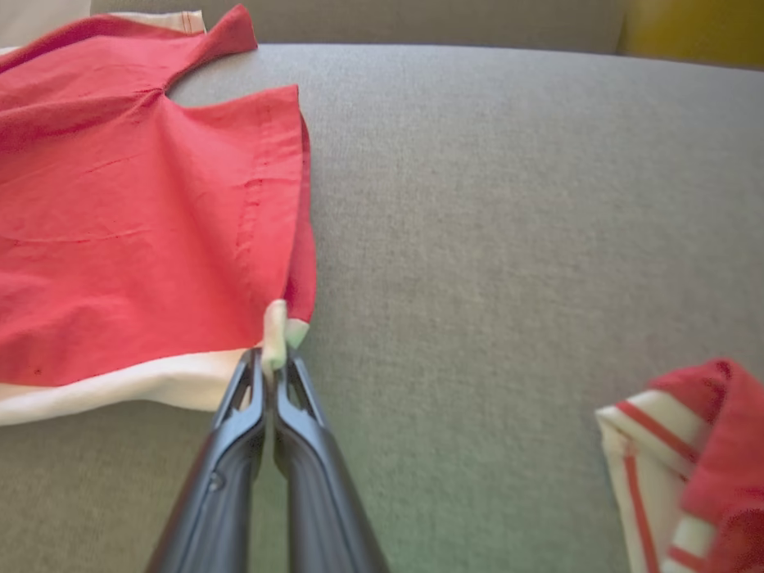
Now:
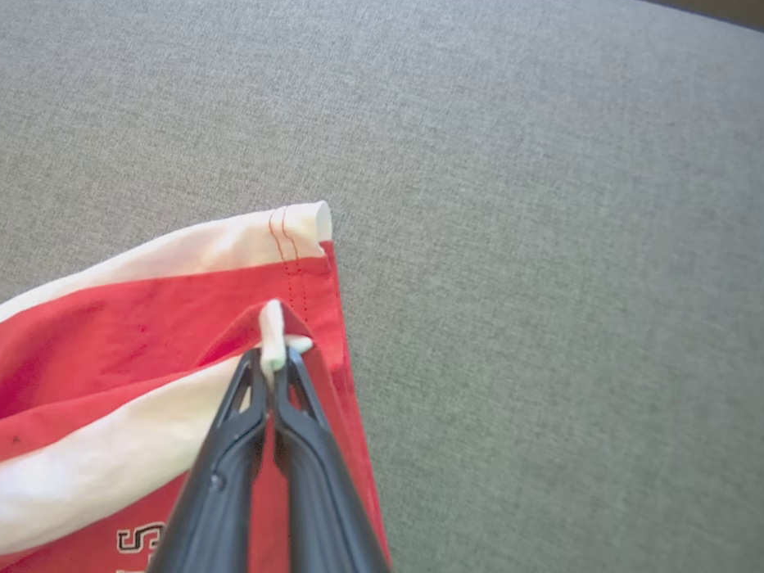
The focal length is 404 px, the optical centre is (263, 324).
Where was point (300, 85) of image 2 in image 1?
hidden
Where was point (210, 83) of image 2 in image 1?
hidden
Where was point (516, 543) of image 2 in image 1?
[350, 368]
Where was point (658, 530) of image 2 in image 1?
[456, 330]
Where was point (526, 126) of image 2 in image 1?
[312, 125]
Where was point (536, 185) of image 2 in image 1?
[323, 150]
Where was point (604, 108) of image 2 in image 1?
[360, 111]
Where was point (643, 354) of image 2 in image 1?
[411, 223]
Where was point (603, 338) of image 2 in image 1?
[382, 220]
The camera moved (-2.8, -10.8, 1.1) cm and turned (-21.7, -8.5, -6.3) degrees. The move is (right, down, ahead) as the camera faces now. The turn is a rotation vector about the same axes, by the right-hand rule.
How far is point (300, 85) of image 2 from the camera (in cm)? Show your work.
Match in image 1: hidden, so can't triangulate
Estimated depth ~ 18.4 cm
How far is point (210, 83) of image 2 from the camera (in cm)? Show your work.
Match in image 1: hidden, so can't triangulate
Estimated depth ~ 19.8 cm
